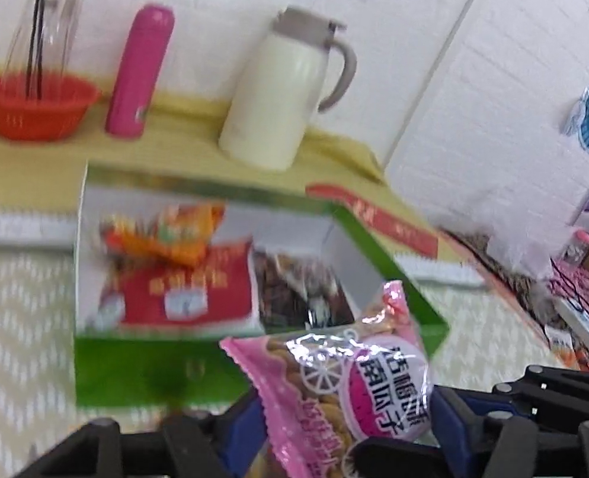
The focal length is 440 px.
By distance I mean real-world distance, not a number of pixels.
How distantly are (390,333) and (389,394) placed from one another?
23mm

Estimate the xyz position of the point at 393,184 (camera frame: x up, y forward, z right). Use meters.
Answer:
(0.126, 0.984, 0.221)

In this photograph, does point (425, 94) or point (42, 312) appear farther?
point (425, 94)

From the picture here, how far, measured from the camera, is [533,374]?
0.593ft

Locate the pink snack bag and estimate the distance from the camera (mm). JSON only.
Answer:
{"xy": [347, 386], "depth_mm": 138}

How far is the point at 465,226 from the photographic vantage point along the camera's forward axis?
1.143 m

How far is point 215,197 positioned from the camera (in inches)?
17.13

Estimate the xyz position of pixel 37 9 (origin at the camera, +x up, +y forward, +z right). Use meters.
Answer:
(0.297, 0.435, -0.338)

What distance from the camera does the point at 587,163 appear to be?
46.41 inches

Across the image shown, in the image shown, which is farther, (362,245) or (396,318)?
(362,245)

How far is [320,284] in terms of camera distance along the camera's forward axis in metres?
0.388

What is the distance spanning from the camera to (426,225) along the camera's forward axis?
0.765 metres

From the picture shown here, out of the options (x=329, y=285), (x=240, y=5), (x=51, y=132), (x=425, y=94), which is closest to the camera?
(x=329, y=285)

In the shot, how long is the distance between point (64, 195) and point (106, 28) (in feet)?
1.113

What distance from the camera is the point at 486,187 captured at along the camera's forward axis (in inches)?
42.87

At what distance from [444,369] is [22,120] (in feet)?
1.918

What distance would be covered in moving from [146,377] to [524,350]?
0.466 metres

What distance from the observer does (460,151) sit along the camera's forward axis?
3.253 feet
